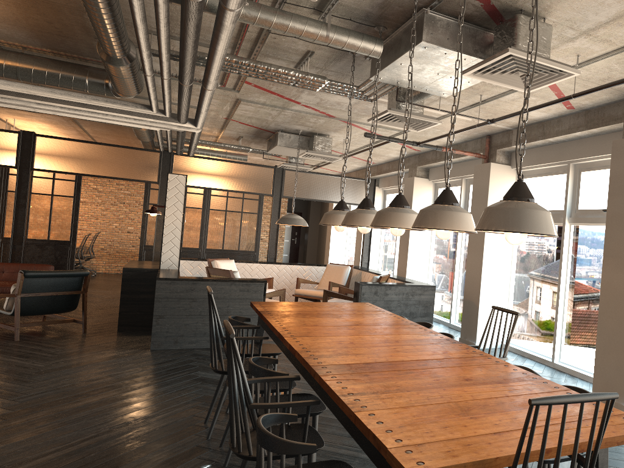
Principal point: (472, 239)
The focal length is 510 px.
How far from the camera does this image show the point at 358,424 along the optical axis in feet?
6.46

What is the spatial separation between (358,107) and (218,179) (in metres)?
4.83

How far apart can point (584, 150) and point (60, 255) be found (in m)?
9.70

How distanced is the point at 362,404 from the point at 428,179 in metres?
7.94

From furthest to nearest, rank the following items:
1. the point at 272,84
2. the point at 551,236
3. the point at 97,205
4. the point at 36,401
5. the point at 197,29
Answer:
the point at 97,205, the point at 272,84, the point at 36,401, the point at 197,29, the point at 551,236

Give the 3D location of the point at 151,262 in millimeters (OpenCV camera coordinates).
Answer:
(-4777, 354, 7537)

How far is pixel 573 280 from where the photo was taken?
20.9 ft

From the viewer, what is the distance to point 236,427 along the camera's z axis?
2294mm

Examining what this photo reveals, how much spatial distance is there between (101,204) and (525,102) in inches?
560

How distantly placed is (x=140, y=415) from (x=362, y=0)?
3.47 m

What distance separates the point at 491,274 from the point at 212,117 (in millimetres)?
4919

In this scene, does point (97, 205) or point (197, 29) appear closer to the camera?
point (197, 29)

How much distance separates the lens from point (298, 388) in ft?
15.7

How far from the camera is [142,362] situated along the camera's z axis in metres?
5.24

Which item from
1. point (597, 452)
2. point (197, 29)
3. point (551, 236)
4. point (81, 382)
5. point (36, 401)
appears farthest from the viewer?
point (81, 382)

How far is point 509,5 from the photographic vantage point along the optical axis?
3.39 metres

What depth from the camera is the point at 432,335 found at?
12.4ft

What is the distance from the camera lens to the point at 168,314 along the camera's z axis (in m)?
5.82

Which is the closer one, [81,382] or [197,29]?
[197,29]

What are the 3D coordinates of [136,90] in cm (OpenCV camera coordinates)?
(-345, -153, 520)

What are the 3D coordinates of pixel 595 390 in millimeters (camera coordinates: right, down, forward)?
(1257, 1548, 5189)

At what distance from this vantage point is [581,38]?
3.82 m

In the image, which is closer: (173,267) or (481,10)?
(481,10)
